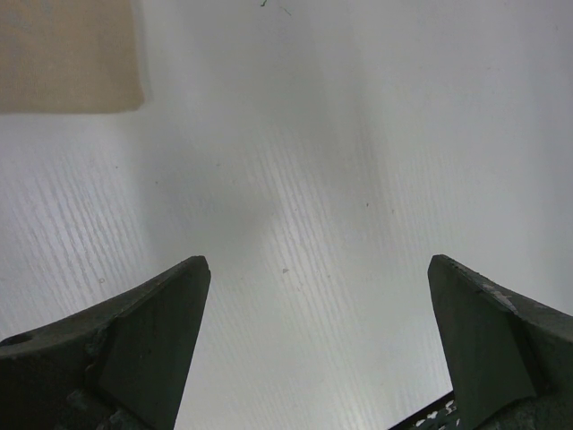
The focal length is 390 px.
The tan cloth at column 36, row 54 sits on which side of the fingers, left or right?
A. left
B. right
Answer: A
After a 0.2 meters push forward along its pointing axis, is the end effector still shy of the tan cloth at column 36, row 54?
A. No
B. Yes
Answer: A
